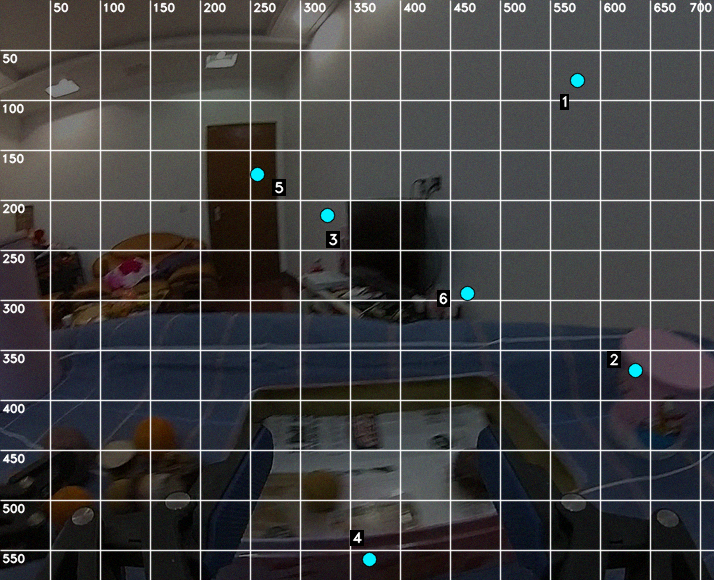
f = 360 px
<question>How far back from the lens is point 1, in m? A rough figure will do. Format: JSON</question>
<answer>{"value_m": 0.9}</answer>
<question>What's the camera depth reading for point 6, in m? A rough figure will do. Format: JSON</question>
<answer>{"value_m": 1.5}</answer>
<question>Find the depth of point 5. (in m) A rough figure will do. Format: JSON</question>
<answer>{"value_m": 4.2}</answer>
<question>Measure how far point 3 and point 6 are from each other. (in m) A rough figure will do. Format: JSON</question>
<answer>{"value_m": 1.8}</answer>
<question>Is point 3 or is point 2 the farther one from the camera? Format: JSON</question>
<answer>{"value": "point 3"}</answer>
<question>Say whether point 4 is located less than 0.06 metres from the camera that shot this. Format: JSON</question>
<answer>{"value": false}</answer>
